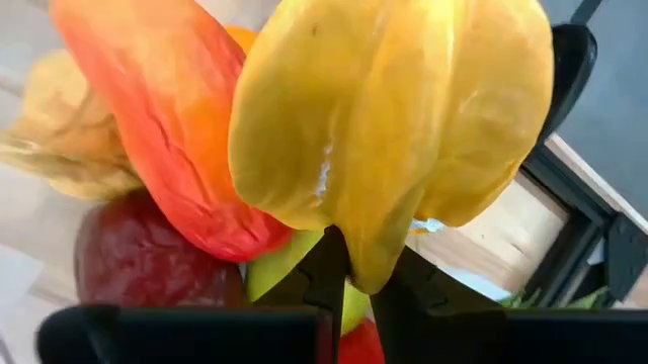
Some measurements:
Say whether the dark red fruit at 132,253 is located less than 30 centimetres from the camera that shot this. Yes
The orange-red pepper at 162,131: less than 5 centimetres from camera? No
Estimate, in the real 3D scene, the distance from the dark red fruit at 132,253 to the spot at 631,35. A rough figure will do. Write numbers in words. One hundred eighty-five centimetres
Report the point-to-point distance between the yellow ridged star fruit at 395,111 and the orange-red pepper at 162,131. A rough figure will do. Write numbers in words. Eight centimetres
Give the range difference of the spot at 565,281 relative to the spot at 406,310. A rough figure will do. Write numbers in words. Twenty centimetres
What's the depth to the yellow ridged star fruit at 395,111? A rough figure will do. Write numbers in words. Seven centimetres
